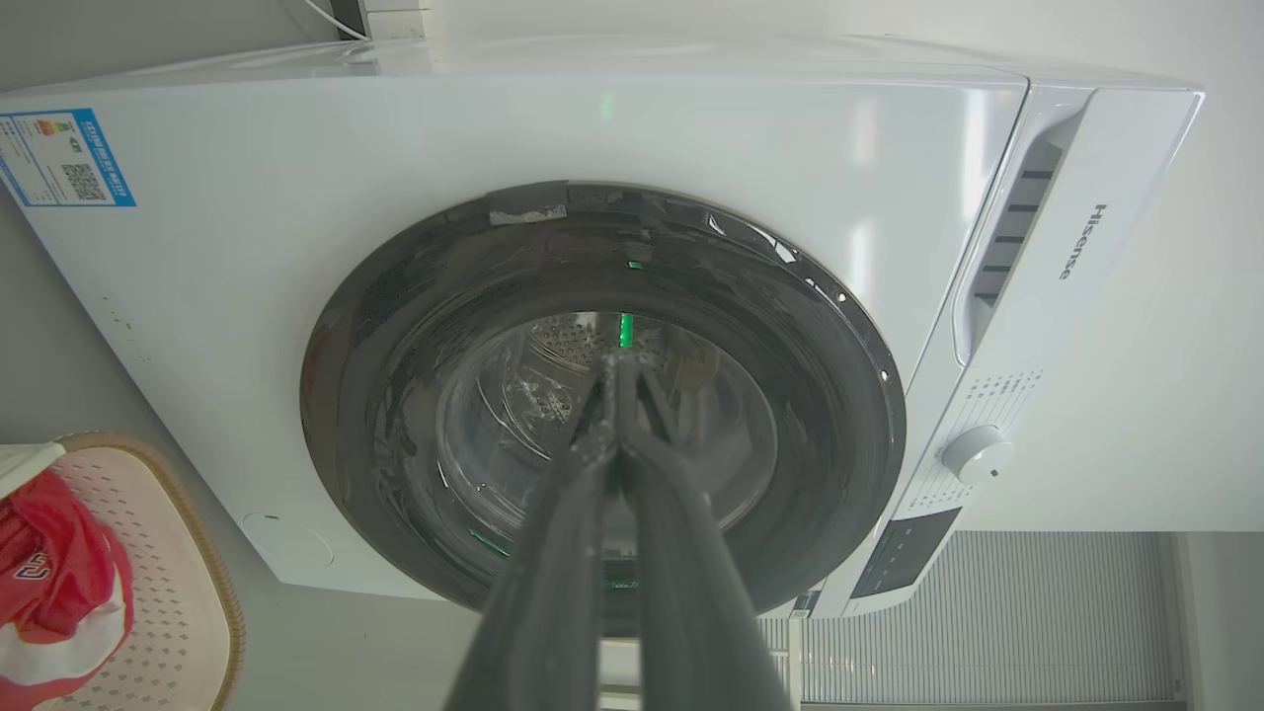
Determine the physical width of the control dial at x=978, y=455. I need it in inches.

It's about 2.2 inches across.

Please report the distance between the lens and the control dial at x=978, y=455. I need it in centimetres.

The depth is 44.1 centimetres.

